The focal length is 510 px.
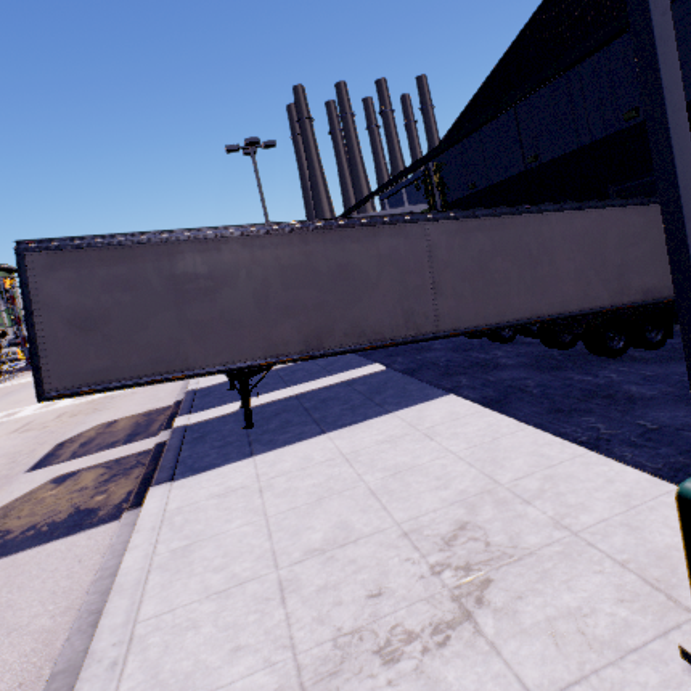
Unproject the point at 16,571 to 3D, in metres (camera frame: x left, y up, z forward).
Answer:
(4.20, -2.87, 7.45)

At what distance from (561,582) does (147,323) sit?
27.5ft

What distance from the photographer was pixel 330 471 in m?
7.42

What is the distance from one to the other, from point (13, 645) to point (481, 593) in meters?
4.68

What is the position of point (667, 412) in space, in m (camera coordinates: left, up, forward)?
(-5.42, -1.11, 8.24)

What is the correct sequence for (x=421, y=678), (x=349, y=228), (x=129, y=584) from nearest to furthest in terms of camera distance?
(x=421, y=678) < (x=129, y=584) < (x=349, y=228)

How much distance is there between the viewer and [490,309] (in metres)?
11.6

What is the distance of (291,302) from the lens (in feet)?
34.7

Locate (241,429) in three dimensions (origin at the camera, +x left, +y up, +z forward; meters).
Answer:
(2.03, -1.64, 10.82)

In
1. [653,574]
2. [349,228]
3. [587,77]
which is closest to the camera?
[653,574]

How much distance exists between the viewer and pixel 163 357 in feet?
33.3

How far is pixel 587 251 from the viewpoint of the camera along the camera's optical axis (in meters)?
12.1

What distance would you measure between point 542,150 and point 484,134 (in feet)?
13.6

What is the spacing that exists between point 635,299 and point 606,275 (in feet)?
3.62

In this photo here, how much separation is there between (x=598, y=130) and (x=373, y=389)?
36.9ft

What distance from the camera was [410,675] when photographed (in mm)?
3543

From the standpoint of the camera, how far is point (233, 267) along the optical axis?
10.3 m

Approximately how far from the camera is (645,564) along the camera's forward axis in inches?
154

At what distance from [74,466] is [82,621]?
7211 millimetres

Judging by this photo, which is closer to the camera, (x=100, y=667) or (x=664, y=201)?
(x=664, y=201)

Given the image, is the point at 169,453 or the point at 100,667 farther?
the point at 169,453

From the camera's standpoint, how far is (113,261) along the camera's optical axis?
980 cm

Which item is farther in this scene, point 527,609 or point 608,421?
point 608,421
